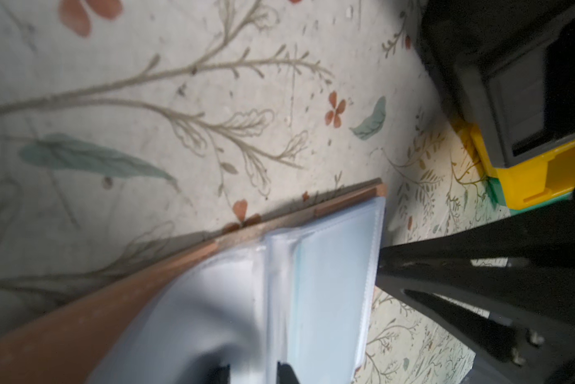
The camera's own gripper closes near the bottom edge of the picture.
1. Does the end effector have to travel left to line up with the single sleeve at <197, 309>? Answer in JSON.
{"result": true}
